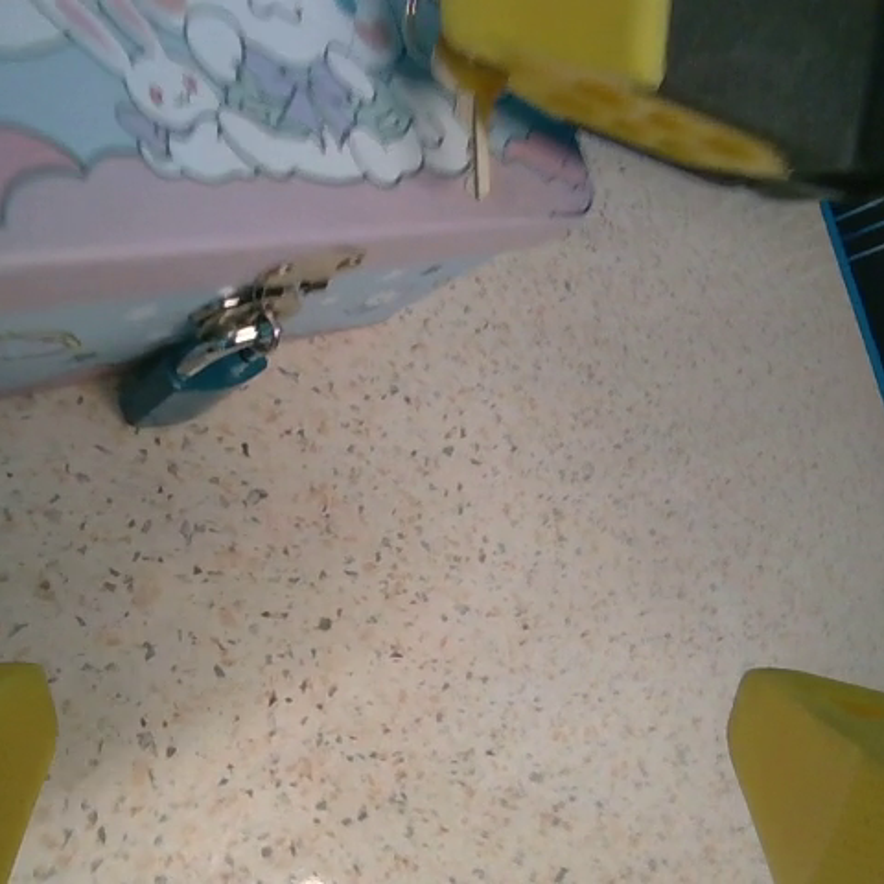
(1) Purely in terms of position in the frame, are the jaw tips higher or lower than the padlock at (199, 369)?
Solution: lower
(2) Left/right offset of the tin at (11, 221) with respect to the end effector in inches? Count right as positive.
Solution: -1.7
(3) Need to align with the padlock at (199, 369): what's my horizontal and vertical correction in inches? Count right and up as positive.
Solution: (-1.5, +0.8)
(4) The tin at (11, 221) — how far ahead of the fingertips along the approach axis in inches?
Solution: 0.6
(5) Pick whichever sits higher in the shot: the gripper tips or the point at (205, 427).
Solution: the point at (205, 427)
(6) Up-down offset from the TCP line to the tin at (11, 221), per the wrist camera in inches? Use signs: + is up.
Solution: +2.3
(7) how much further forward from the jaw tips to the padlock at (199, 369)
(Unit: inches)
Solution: 2.6
